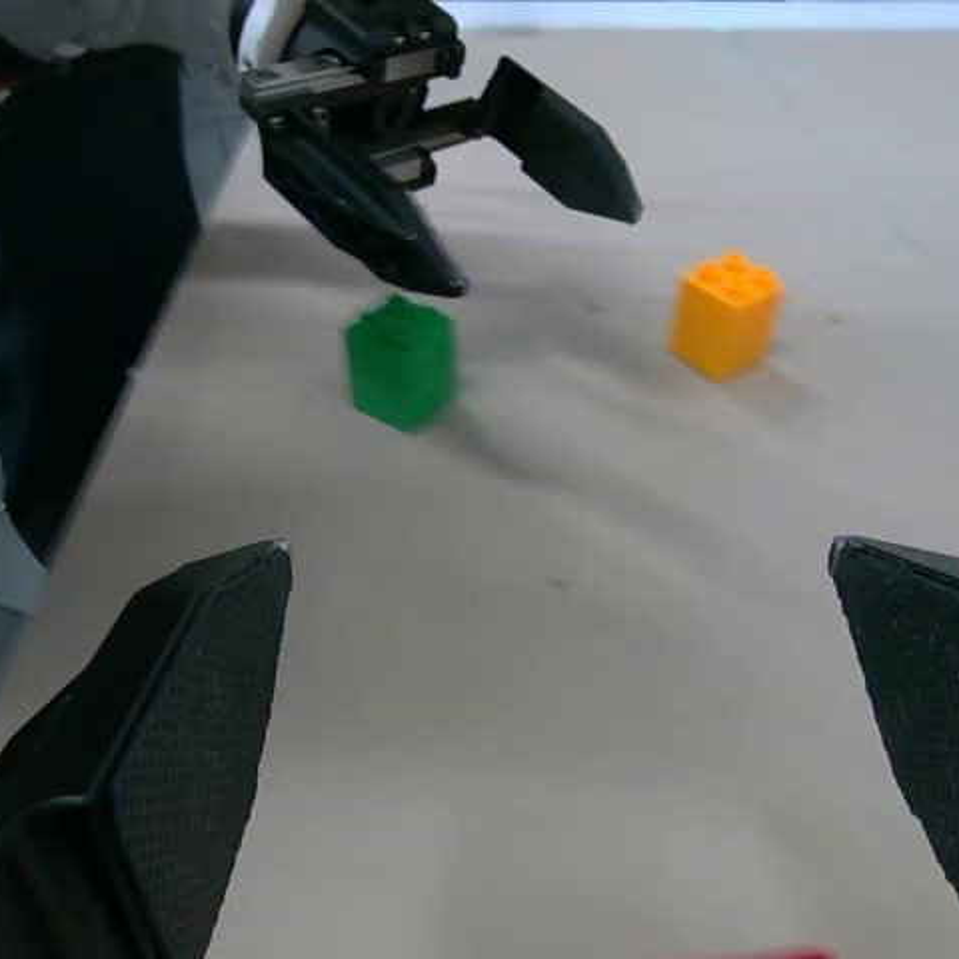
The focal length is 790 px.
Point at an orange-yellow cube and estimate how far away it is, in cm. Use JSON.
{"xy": [728, 312], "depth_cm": 30.6}
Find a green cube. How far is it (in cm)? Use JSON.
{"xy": [400, 360], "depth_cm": 27.5}
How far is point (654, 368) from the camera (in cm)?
33.0
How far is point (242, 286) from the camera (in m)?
0.368
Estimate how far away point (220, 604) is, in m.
0.077
